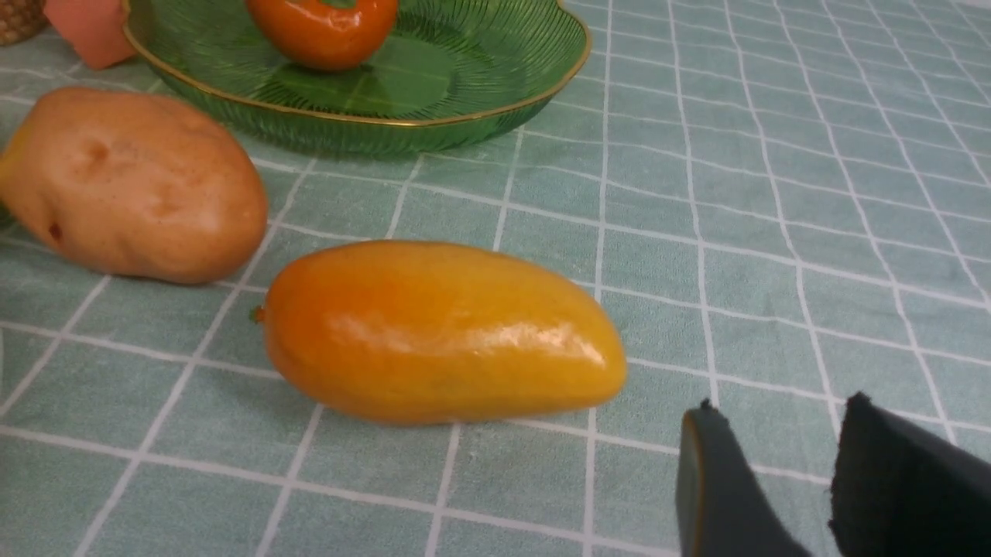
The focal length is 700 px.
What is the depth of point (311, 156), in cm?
34.1
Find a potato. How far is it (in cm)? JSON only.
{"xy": [132, 186], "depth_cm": 23.7}
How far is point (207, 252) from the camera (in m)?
0.249
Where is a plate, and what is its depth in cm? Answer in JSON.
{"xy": [476, 59], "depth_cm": 44.4}
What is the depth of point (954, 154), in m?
0.441
